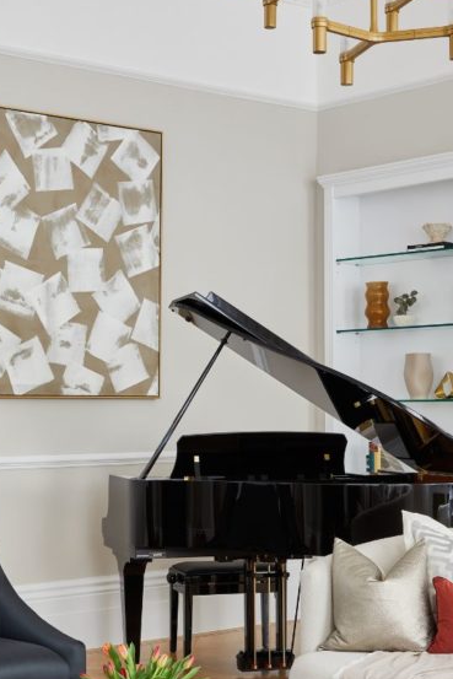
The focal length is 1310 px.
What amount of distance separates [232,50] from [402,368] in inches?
79.3

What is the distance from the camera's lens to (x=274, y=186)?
758 cm

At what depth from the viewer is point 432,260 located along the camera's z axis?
24.0 ft

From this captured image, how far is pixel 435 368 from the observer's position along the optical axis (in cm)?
726

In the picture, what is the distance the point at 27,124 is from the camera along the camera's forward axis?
6.46 meters

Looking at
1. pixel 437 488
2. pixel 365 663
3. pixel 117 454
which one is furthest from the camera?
pixel 117 454

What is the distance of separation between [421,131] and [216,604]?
111 inches

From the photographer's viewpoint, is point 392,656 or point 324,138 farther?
point 324,138

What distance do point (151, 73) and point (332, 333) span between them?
1.80 m

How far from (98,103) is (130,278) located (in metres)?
0.91

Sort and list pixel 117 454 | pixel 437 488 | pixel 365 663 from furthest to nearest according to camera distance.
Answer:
pixel 117 454 > pixel 437 488 > pixel 365 663

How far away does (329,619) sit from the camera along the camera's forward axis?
4.34 meters

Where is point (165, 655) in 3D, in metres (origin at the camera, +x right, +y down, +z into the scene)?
(-0.13, 0.69, 2.84)

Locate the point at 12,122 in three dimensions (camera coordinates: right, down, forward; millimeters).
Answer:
(-1045, -1061, 6411)

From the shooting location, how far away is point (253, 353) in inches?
228

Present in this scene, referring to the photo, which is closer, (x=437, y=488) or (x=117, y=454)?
(x=437, y=488)

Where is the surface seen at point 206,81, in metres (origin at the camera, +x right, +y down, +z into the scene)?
(-0.11, -1.41, 7.24)

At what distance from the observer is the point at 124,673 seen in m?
2.79

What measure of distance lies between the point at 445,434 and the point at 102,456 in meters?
2.08

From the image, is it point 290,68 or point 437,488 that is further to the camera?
point 290,68

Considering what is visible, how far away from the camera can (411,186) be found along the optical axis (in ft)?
24.0

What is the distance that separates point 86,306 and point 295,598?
2178mm

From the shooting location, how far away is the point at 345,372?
307 inches
